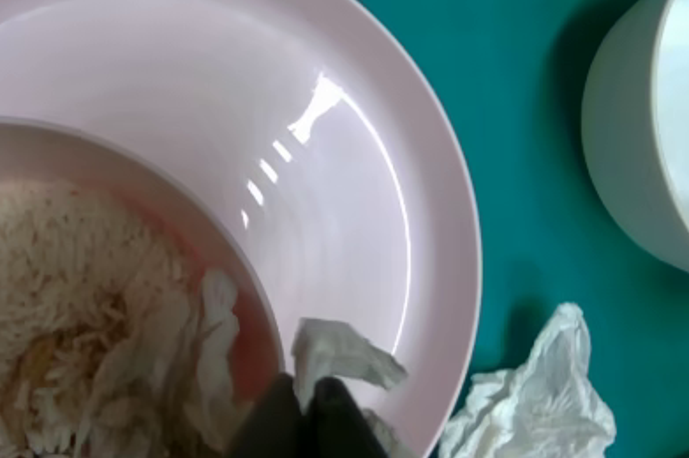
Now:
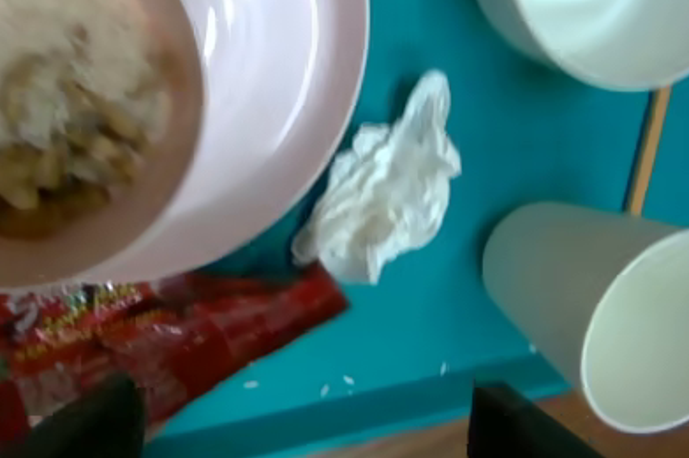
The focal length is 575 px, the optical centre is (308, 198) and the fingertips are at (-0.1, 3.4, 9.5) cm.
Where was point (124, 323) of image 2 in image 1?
out of view
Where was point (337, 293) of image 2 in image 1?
out of view
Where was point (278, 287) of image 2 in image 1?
out of view
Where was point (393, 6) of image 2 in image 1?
[500, 214]
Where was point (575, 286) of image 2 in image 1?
out of view
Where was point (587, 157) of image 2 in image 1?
out of view
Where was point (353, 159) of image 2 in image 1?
[466, 420]
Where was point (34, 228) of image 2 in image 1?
out of view
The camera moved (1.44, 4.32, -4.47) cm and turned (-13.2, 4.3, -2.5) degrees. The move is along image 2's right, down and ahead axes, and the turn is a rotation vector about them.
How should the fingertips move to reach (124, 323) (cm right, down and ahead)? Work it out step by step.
Same point in image 1: out of view, so can't triangulate
Depth by eye ≈ 21.9 cm
Right of the camera = (x − centre x) × depth / focal length = (124 − 308) × 21.9 / 575 = -7.0 cm
Down from the camera = (y − centre y) × depth / focal length = (323 − 198) × 21.9 / 575 = 4.8 cm
Offset = (right, down, depth) − fingertips = (-7.0, 4.8, 21.9) − (-0.1, 3.4, 9.5) = (-6.9, 1.4, 12.4) cm
Is that point where the fingertips would close? no
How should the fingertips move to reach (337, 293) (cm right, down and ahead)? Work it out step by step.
Same point in image 1: out of view, so can't triangulate
Depth by eye ≈ 22.4 cm
Right of the camera = (x − centre x) × depth / focal length = (337 − 308) × 22.4 / 575 = 1.1 cm
Down from the camera = (y − centre y) × depth / focal length = (293 − 198) × 22.4 / 575 = 3.7 cm
Offset = (right, down, depth) − fingertips = (1.1, 3.7, 22.4) − (-0.1, 3.4, 9.5) = (1.2, 0.3, 12.9) cm
Is that point where the fingertips would close? no
